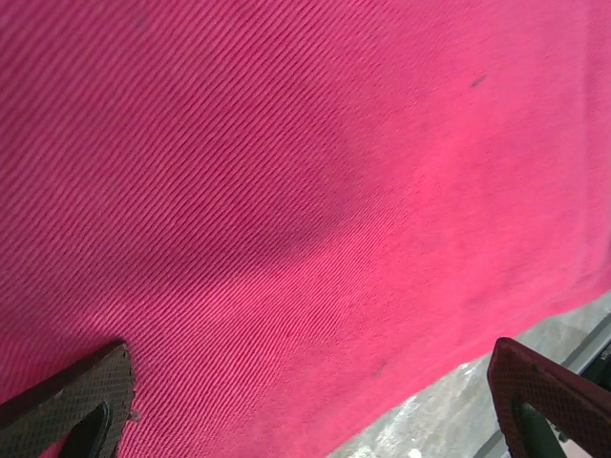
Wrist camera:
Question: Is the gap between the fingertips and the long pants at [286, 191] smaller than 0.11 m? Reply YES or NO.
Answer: YES

